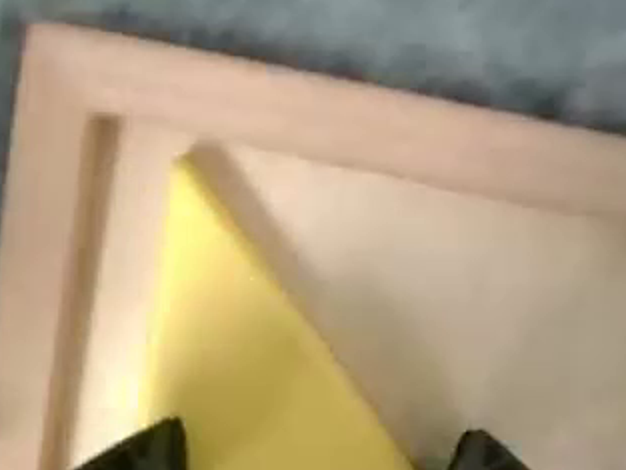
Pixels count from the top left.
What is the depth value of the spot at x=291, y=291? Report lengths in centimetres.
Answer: 12.7 cm
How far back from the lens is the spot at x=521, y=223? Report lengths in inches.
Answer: 4.8 in
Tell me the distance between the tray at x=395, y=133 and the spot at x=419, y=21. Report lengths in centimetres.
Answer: 1.6 cm
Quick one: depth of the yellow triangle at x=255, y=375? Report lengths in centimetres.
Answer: 12.5 cm
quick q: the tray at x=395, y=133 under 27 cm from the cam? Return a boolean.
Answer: true
